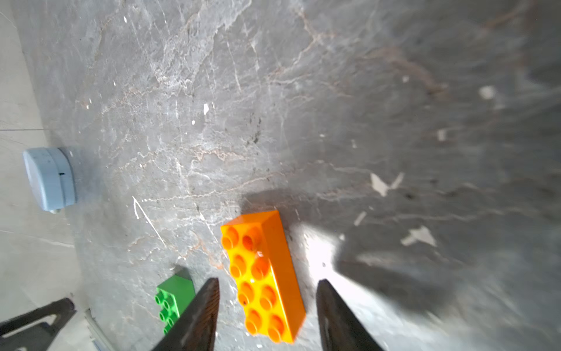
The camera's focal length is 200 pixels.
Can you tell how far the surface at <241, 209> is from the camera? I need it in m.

0.132 meters

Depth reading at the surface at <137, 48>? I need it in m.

0.158 meters

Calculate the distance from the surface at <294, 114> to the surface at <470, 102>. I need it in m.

0.064 meters

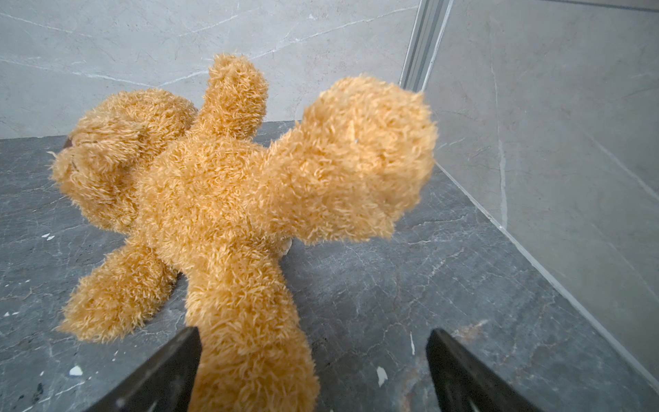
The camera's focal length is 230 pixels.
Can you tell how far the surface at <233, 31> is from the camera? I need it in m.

0.349 meters

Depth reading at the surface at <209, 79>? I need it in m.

0.179 meters

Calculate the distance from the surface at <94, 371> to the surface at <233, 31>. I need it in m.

0.407 meters

